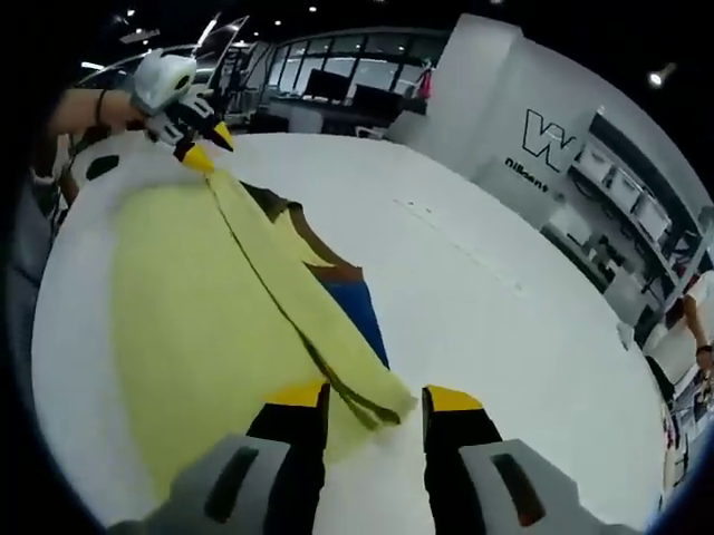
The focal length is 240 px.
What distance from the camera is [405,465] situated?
108mm

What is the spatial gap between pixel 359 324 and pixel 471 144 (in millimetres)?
2666

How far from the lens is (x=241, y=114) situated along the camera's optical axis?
2.666m

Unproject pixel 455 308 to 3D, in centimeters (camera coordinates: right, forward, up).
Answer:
(8.8, 22.9, -3.0)

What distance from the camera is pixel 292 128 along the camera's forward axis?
1.937m

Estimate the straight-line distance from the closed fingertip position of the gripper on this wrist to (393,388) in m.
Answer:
0.014

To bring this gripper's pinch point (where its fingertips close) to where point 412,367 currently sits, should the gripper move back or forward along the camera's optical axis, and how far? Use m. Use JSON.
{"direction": "forward", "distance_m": 0.036}

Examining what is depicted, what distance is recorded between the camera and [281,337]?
145 mm

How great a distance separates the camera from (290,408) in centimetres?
8.0

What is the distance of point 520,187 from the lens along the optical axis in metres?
0.914

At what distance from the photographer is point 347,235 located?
10.28 inches

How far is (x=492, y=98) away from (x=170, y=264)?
286.1cm

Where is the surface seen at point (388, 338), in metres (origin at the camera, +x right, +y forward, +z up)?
(0.014, 0.177, -0.046)

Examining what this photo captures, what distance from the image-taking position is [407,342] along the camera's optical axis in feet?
0.589

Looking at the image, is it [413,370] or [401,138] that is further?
[401,138]

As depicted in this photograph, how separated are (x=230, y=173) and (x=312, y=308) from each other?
26.6 centimetres

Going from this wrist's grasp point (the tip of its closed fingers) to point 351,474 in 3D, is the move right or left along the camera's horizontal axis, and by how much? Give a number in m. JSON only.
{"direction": "left", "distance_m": 0.021}

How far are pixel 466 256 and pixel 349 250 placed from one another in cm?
18.1

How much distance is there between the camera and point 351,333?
15.5 cm

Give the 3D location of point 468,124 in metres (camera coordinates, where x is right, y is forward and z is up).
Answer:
(1.063, 1.993, 1.679)

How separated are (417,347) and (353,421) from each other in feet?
0.268

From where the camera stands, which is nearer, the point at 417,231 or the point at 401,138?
the point at 417,231

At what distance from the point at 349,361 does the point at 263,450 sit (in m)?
0.091

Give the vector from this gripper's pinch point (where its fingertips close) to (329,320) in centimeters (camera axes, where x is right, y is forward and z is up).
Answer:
(-3.9, 3.0, 2.7)

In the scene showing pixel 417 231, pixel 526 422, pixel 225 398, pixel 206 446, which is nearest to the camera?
pixel 206 446

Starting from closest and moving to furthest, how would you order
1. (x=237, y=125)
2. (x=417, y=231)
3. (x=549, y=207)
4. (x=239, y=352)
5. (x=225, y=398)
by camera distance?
(x=225, y=398) → (x=239, y=352) → (x=417, y=231) → (x=549, y=207) → (x=237, y=125)

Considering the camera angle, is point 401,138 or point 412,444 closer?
point 412,444
